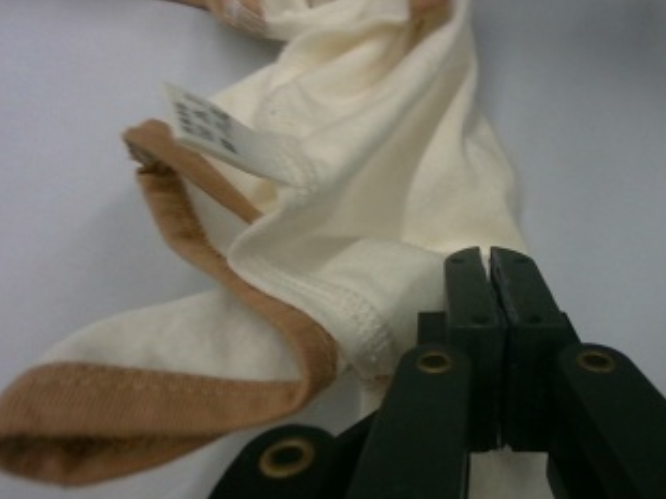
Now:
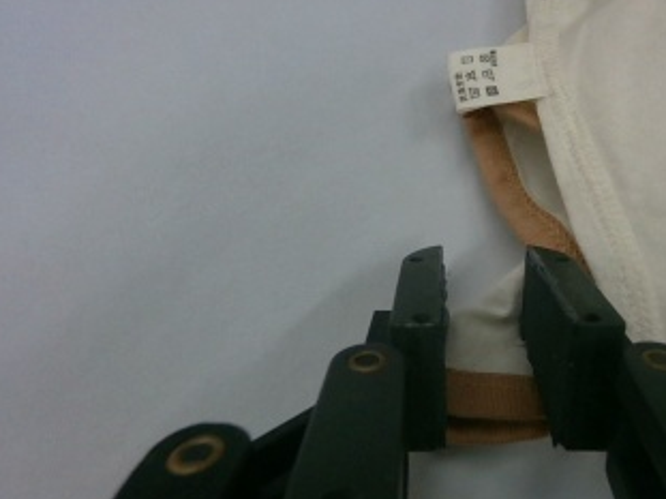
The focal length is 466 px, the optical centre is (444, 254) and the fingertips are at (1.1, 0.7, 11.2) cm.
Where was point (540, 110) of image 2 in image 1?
[281, 195]
